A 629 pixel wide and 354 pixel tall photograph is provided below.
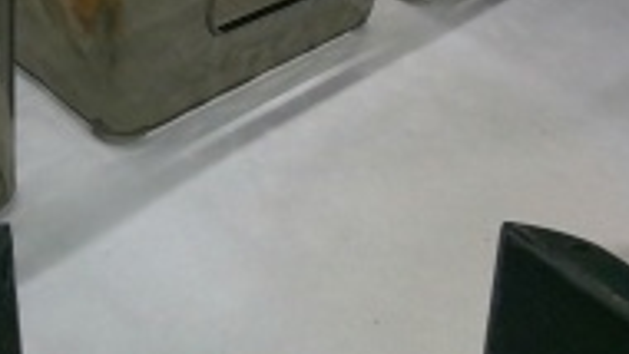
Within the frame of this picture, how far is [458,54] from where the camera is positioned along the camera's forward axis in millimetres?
331

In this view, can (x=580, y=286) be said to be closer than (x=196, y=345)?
Yes

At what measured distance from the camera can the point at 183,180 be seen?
0.23 m

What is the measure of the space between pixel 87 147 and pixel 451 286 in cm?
12.1

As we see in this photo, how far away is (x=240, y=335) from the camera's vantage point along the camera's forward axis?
7.36 inches

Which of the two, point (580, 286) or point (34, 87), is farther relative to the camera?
point (34, 87)

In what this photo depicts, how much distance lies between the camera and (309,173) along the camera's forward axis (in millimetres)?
244

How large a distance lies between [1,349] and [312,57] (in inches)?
8.94

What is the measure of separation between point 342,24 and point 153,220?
0.14 m

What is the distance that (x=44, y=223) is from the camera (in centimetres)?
19.6

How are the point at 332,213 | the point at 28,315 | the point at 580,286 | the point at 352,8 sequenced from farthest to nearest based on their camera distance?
the point at 352,8
the point at 332,213
the point at 28,315
the point at 580,286

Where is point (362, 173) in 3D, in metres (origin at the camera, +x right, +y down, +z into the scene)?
(0.015, -0.001, 0.252)

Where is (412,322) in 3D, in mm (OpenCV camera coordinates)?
(27, 41, 208)

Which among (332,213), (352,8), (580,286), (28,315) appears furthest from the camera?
(352,8)

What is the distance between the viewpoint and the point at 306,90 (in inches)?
10.97

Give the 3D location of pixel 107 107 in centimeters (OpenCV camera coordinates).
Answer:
(-6.5, -2.2, 22.0)

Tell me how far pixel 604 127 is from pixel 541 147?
0.04 metres

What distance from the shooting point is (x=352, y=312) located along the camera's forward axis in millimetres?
204

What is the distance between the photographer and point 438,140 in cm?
27.9

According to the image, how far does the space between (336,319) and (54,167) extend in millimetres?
96

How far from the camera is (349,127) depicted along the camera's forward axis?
269 mm

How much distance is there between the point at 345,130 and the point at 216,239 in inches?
3.09
